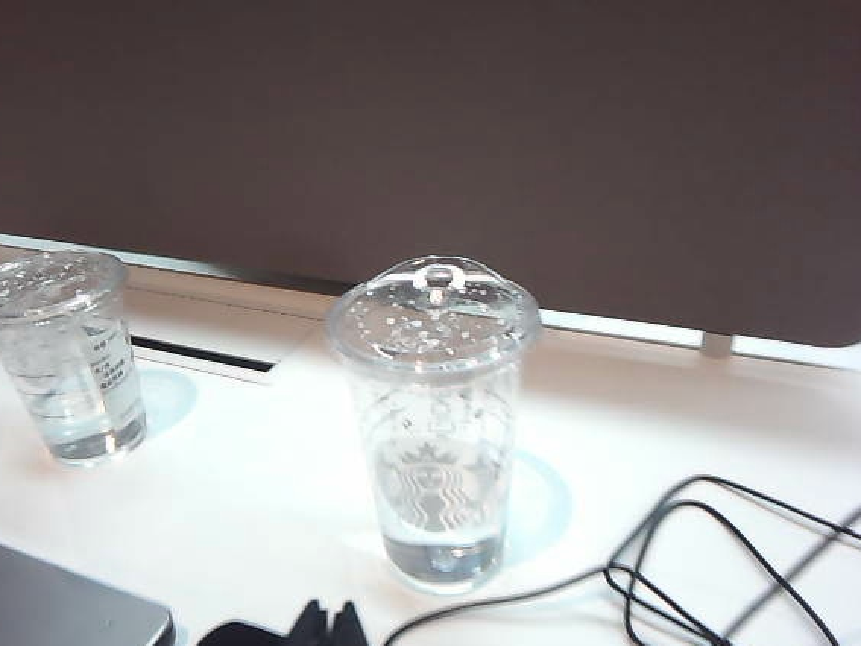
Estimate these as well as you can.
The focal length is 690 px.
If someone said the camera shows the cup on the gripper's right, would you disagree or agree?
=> disagree
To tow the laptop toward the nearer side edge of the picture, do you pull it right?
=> no
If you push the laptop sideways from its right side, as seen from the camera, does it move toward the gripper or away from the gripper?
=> away from the gripper
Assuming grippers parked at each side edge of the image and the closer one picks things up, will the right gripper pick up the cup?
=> no
